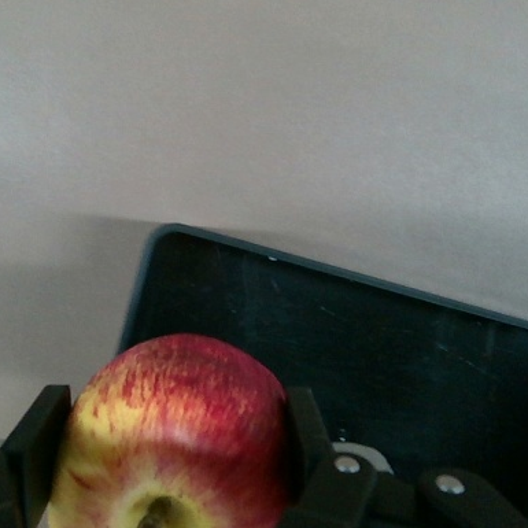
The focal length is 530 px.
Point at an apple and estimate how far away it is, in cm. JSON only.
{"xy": [173, 443], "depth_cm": 12.9}
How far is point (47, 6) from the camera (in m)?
0.335
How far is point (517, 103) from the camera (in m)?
0.349
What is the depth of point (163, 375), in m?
0.141
